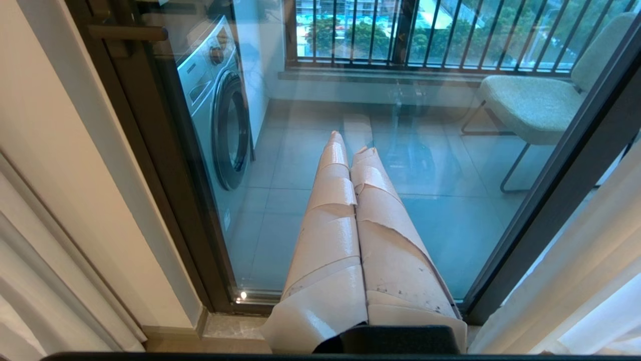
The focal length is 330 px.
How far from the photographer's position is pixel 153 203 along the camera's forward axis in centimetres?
74.7

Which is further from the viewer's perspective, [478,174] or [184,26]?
[478,174]

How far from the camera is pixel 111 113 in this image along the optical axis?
58.6 cm

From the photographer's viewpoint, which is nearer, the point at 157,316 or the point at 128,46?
the point at 128,46

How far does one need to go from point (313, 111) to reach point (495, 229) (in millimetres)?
597

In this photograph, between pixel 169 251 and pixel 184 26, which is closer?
pixel 184 26

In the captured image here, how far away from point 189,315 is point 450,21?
1037mm

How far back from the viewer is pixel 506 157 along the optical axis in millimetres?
696

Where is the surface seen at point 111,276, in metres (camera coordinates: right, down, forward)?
(-0.543, 0.226, 0.811)

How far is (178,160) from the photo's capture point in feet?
2.20

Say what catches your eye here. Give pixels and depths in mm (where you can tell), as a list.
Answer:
- door handle [127, 32]: 474 mm
- pale chair [531, 100]: 604 mm
- door glass [450, 226]
- stone sill [225, 326]: 1172 mm

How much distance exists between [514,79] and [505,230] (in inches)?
18.03

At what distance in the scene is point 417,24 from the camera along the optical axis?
1.726 feet

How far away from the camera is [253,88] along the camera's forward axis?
0.62m

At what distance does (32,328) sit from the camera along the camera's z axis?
2.001ft

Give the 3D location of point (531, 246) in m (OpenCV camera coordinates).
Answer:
(0.559, 0.156, 0.851)

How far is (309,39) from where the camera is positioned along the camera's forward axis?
55.2 cm

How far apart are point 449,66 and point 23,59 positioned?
66.3 cm
